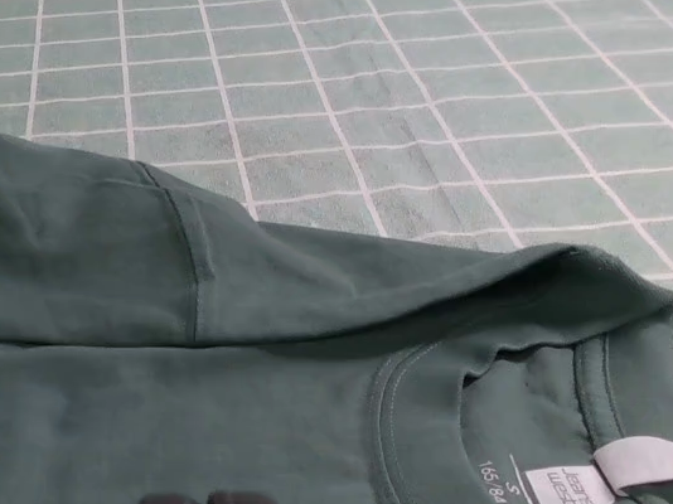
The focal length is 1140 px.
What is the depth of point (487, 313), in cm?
38.8
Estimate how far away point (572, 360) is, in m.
0.374
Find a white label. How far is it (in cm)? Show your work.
Position in the image: (567, 485)
Opposite edges: (534, 495), (603, 481)
Span in the image = sqrt((603 - 534)**2 + (495 - 481)**2) = 70 px
Physical span ~ 2.0 cm
Depth = focal length * physical span / span in the image = 1140 * 2.0 / 70 = 32.6 cm
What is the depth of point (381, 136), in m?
0.520
